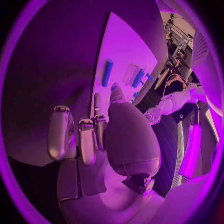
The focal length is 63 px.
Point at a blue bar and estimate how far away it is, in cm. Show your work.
Location: (108, 72)
Edges: (104, 86), (110, 60)
Span in the image = √((110 − 104)² + (86 − 60)²) = 27 px
True span ≈ 4.9 cm
Depth = focal length × true span / span in the image = 63 × 4.9 / 27 = 11.4 cm
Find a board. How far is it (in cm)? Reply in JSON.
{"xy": [126, 47], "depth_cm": 11.4}
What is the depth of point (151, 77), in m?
0.255
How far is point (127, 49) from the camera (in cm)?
12.0
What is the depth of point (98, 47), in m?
0.087
